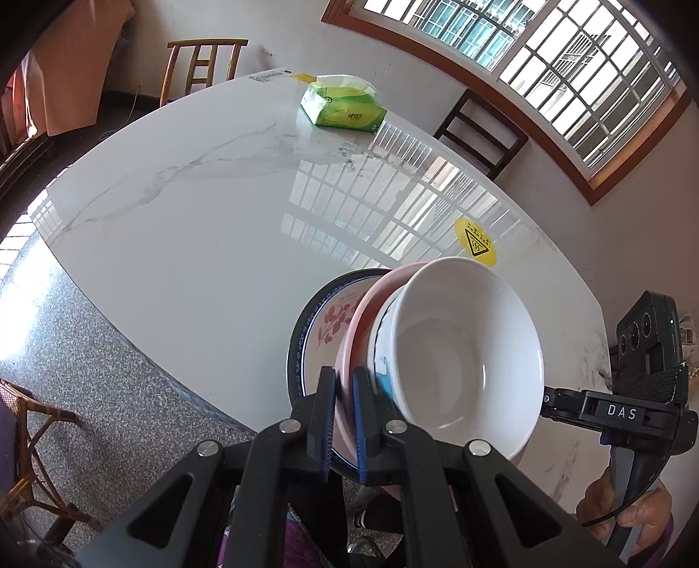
- Between the white flowered plate at [326, 323] and the pink bowl at [363, 319], which is nearer the lens?
- The pink bowl.
- the depth at the green tissue pack at [345, 105]? No need to be exact.
- 15 in.
- Check whether the distance from the camera to the yellow heat sticker at [475, 241] exceeds 7.9 in. Write 1 for yes and 0 for no.
- 1
- is the surface at [343, 464] further away than 10 in from cam
Write 1 for yes and 0 for no.
- 0
- What distance is the white marble table at [197, 210] from the camera at? No need to be exact.
- 10 in.
